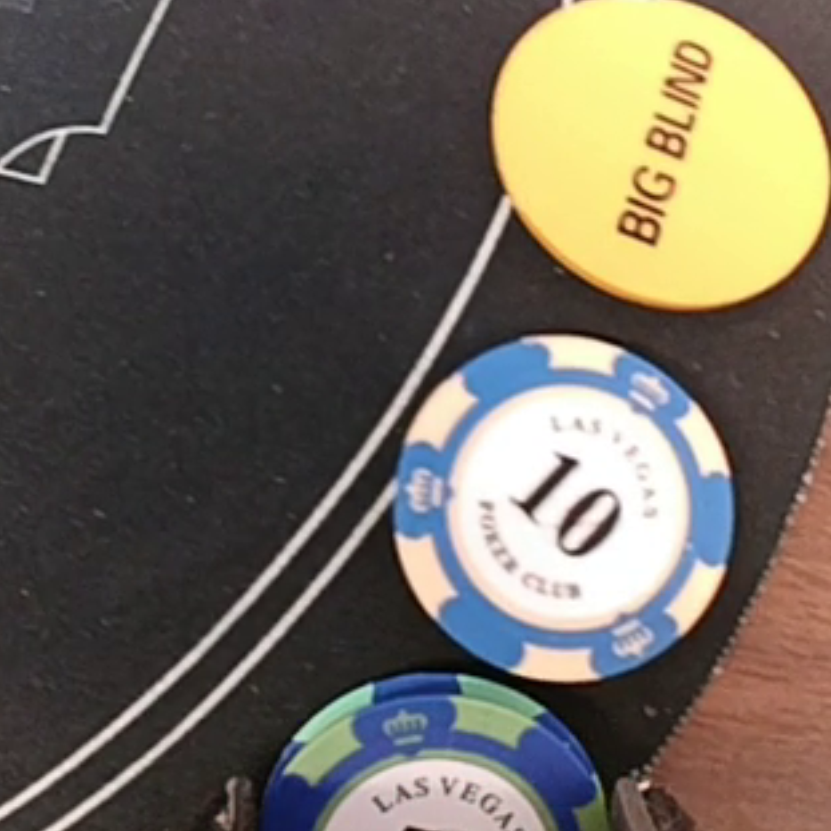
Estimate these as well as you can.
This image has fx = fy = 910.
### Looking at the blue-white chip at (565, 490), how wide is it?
3.9 cm

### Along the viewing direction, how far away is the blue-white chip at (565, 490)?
10.1 cm

